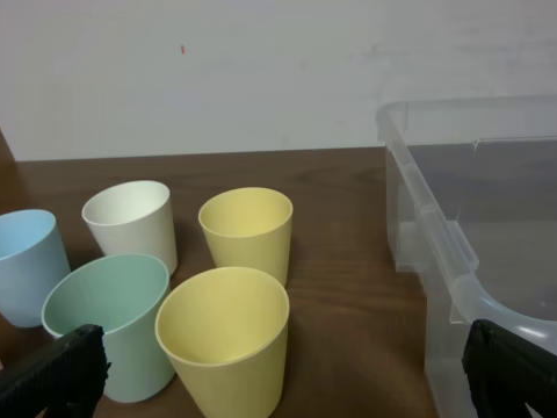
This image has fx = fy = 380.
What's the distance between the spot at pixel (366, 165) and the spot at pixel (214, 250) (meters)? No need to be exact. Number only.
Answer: 0.31
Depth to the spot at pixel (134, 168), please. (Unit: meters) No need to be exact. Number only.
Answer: 0.59
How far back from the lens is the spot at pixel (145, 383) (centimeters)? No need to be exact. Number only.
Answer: 25
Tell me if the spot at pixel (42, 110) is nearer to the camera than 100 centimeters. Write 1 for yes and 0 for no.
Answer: 1
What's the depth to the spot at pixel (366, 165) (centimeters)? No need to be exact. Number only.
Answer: 54
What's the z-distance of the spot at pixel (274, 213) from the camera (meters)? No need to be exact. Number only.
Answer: 0.34
